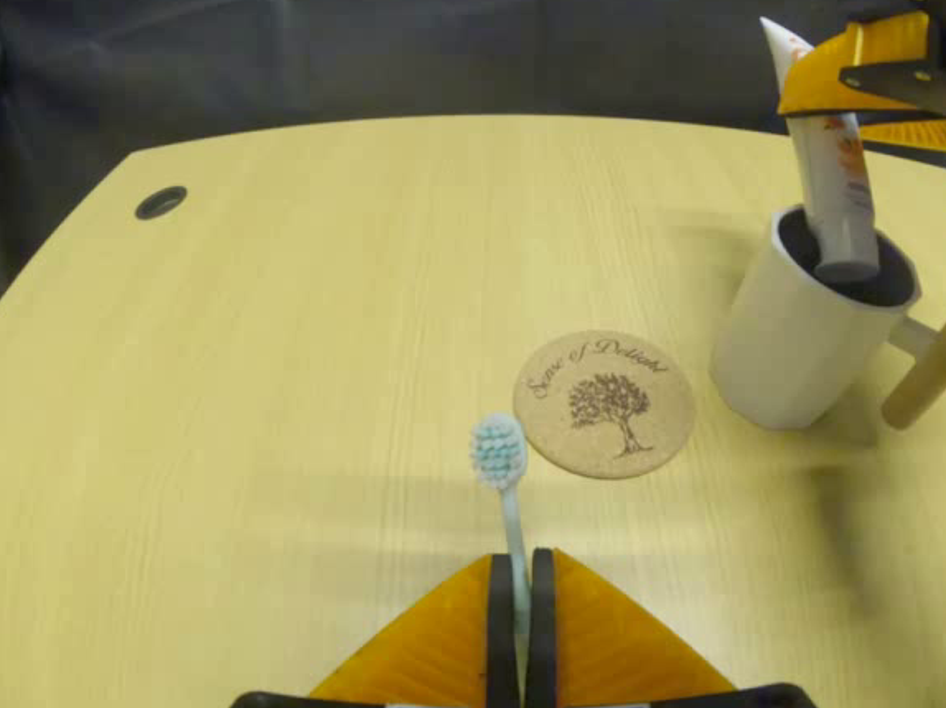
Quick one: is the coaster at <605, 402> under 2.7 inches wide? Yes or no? No
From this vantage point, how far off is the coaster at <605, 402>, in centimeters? ~31.4 centimeters
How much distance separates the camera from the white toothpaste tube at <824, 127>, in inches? ~8.8 inches
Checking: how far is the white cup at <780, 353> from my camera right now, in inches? ~10.3 inches
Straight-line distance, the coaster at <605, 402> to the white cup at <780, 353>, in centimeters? ~10.9 centimeters
